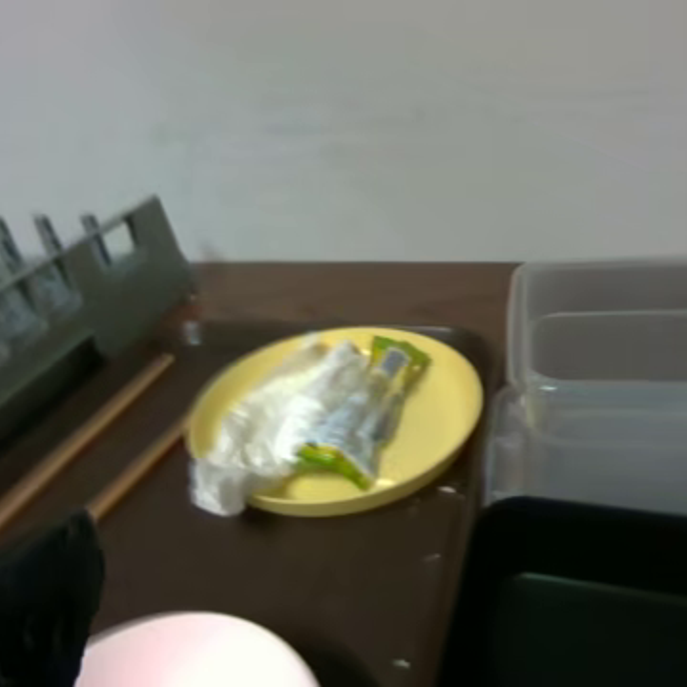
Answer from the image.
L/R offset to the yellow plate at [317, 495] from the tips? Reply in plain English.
Probably 0.05m to the left.
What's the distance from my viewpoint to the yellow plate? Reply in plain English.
It's 0.34m away.
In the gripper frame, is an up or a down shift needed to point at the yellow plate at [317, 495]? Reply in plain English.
You'd move down.
